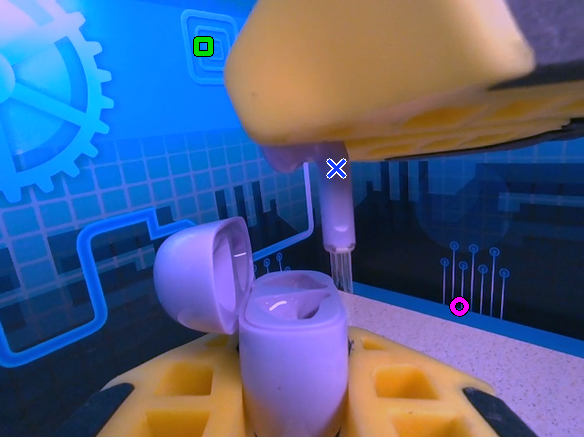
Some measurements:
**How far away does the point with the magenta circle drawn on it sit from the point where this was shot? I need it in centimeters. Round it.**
Roughly 73 cm from the viewpoint.

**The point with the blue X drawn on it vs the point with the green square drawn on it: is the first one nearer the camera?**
Yes

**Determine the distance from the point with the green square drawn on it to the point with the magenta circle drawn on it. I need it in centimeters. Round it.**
Roughly 70 cm.

